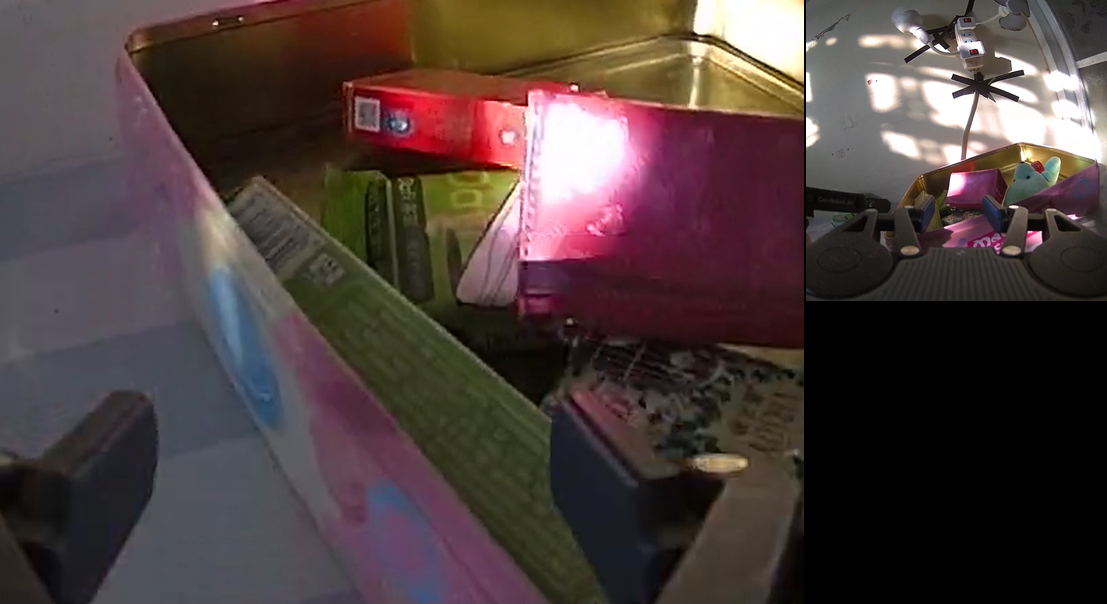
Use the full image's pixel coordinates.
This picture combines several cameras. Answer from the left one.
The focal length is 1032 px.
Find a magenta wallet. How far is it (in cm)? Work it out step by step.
Position in the image: (693, 227)
Edges: (671, 342), (693, 110)
Apparent span = sqrt((693 - 671)^2 + (342 - 110)^2) = 233 px
True span ≈ 6.9 cm
Distance from the camera = focal length * true span / apparent span = 1032 * 6.9 / 233 = 30.6 cm
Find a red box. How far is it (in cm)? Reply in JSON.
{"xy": [430, 124], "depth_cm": 38.4}
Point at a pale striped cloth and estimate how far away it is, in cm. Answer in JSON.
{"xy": [44, 352], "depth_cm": 32.2}
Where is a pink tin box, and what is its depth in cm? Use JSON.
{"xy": [362, 476], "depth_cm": 21.1}
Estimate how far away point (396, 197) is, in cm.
35.1
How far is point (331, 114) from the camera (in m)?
0.44
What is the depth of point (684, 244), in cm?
28.5
